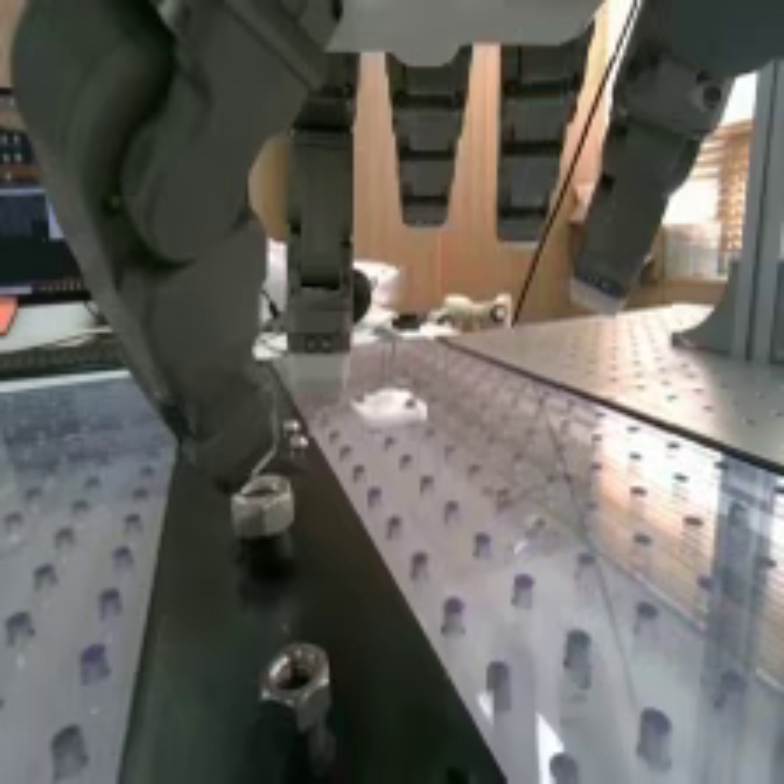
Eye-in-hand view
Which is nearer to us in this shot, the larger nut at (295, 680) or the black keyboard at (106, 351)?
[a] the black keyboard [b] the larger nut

[b] the larger nut

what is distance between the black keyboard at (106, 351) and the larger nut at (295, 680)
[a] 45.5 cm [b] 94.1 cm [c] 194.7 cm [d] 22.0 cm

[b] 94.1 cm

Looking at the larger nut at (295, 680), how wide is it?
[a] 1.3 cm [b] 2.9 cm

[a] 1.3 cm

